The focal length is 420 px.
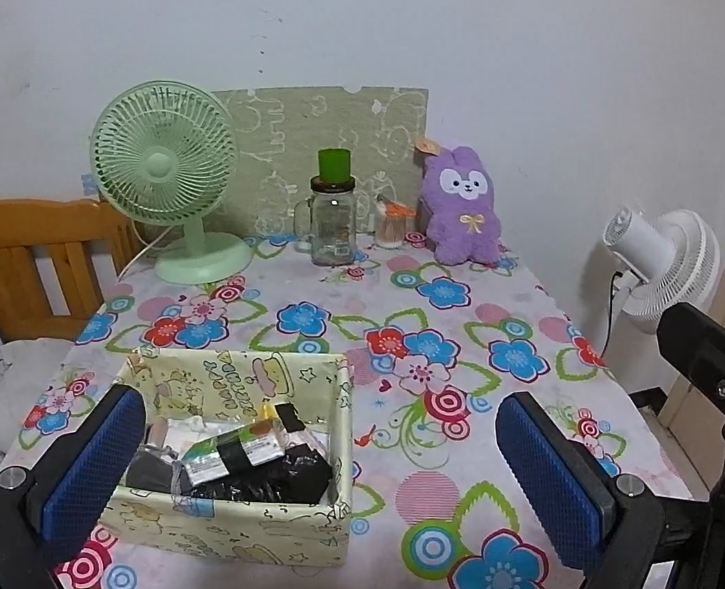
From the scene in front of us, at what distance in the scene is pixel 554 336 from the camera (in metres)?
0.544

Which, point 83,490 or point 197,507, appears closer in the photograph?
point 83,490

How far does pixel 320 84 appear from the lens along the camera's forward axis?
0.679 m

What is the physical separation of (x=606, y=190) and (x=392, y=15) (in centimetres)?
61.5

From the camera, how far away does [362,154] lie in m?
0.756

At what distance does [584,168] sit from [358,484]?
0.811 m

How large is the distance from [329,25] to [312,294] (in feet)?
1.525

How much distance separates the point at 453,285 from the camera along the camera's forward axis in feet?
2.153

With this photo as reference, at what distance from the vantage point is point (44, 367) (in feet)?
1.775

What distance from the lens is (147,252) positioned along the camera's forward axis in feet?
2.381

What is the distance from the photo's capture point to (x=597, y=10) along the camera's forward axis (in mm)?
636

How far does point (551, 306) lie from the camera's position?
60.9 cm

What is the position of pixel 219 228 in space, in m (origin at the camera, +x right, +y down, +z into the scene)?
(-0.279, -0.129, 0.791)

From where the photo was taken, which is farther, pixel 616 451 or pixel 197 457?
pixel 616 451

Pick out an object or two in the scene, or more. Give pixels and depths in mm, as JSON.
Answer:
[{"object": "small toothpick holder", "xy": [390, 228], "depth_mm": 750}, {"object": "flowered table", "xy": [450, 351], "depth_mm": 518}, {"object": "green desk fan", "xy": [169, 179], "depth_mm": 508}, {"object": "purple plush bunny", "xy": [463, 205], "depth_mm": 701}, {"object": "pale yellow fabric box", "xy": [237, 455], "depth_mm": 268}]

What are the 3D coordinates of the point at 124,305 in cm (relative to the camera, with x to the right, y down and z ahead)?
(-36.2, 2.1, 57.5)

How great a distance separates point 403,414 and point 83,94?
2.541ft

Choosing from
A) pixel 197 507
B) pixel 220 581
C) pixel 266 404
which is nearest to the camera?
pixel 197 507
